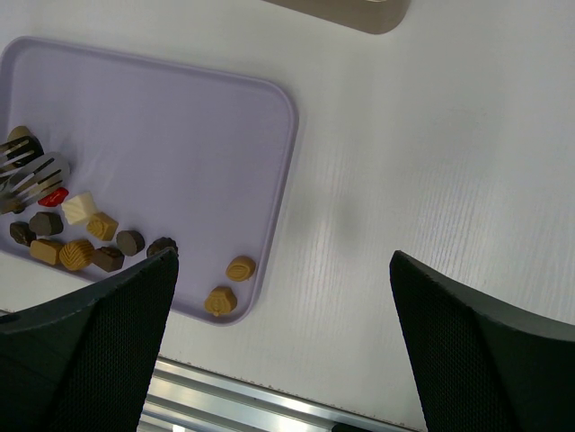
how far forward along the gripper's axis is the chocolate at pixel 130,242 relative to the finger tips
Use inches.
4.2in more.
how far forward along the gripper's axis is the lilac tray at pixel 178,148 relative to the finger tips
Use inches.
6.8in more.
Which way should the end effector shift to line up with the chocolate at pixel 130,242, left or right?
For the chocolate at pixel 130,242, it's left.
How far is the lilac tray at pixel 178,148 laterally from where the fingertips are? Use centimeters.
10.0cm left or so.
